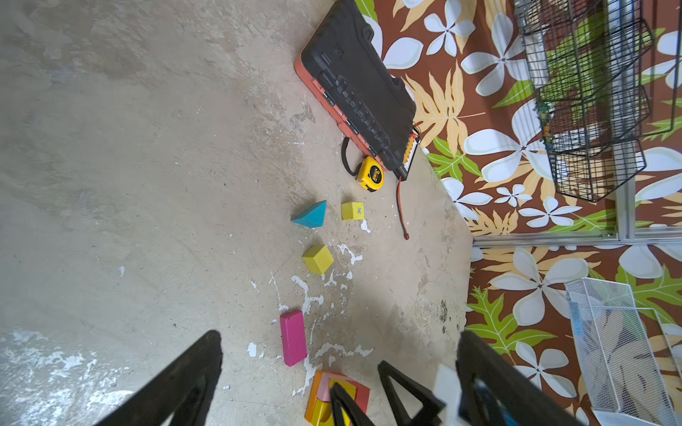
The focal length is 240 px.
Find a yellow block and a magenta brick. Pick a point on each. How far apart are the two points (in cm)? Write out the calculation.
Yellow block: at (318, 259), depth ≈ 35.1 cm
Magenta brick: at (292, 324), depth ≈ 32.7 cm
Gap across the image ≈ 8.5 cm
Depth gap = 35.1 - 32.7 = 2.4 cm
Straight-line distance = √(gap across the image² + depth gap²) = √(8.5² + 2.4²) = 8.8 cm
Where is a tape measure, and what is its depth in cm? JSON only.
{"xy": [368, 173], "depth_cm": 46.3}
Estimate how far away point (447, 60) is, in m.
0.53
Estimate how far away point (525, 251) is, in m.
0.84
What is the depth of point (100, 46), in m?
0.23
